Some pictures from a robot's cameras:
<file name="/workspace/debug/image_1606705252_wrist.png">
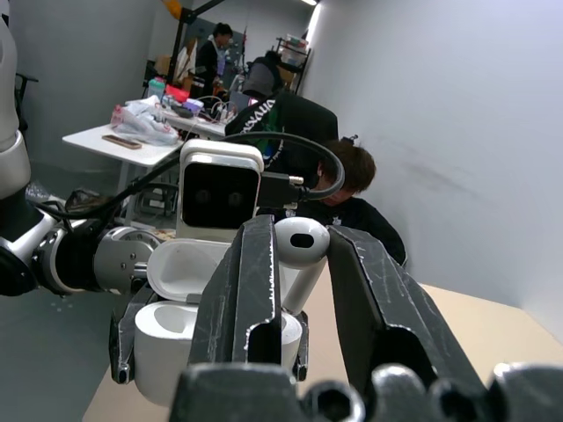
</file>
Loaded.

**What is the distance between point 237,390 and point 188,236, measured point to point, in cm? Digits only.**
15.7

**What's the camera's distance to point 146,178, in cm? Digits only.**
26.1

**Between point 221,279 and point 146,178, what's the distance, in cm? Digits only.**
21.4

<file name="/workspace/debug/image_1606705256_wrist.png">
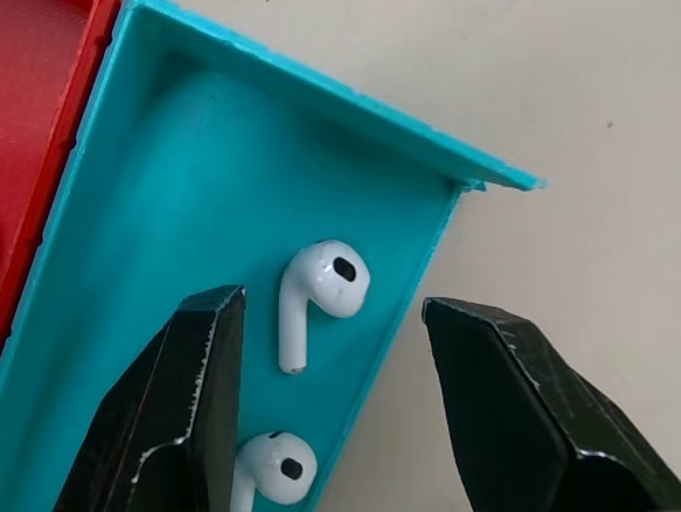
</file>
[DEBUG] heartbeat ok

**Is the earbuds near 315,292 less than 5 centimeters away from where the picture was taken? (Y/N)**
N.

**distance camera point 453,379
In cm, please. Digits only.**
9.7

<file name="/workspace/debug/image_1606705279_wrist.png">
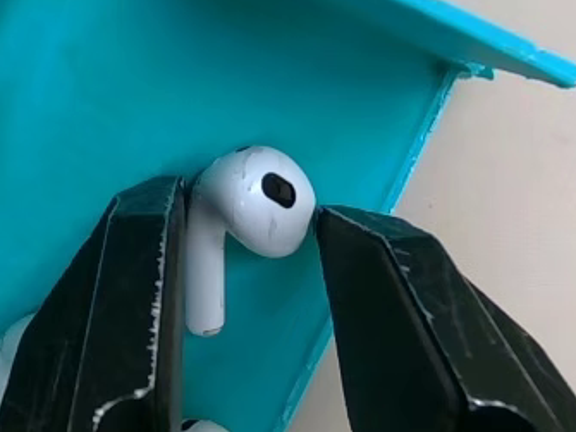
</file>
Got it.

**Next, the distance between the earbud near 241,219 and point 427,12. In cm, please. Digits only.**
3.7

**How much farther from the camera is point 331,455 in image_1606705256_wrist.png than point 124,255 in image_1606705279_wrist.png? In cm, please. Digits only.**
4.8

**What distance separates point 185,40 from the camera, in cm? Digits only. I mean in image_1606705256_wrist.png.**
8.8

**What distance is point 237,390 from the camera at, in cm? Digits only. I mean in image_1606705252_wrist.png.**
4.4

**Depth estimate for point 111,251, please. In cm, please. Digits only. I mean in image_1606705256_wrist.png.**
10.6

